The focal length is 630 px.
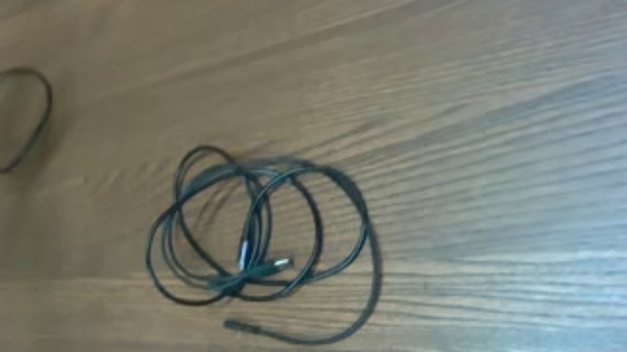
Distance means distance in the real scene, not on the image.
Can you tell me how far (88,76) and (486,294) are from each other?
52.7cm

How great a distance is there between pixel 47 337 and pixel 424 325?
1.513ft

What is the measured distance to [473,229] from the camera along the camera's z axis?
492mm

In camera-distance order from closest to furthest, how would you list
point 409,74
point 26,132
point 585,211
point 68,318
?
point 585,211 → point 409,74 → point 68,318 → point 26,132

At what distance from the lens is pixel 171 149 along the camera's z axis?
659 millimetres

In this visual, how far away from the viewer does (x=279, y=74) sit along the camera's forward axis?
0.608 m

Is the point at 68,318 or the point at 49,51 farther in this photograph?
the point at 49,51

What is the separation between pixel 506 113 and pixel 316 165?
0.530 ft

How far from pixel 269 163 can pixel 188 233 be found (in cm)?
11.4

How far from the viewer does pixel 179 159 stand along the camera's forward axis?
2.133 ft

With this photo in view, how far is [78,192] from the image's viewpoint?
721 millimetres

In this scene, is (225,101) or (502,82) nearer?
(502,82)

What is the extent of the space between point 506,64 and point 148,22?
40.0cm

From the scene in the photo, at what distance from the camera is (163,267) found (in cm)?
63.5

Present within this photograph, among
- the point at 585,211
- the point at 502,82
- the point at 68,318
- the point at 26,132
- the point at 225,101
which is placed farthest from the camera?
the point at 26,132

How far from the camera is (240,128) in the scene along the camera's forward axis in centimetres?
61.8

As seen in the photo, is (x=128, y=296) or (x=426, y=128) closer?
(x=426, y=128)

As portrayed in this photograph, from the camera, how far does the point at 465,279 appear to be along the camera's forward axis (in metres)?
0.487

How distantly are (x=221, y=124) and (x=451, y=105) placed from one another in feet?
0.749

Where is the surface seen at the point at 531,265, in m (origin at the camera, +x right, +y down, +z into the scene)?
(0.153, 0.065, 0.467)

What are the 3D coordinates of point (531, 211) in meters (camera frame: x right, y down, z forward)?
(0.154, 0.027, 0.475)

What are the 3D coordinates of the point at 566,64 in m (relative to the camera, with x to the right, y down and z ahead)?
(0.178, -0.078, 0.484)

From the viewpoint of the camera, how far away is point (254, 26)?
633 mm
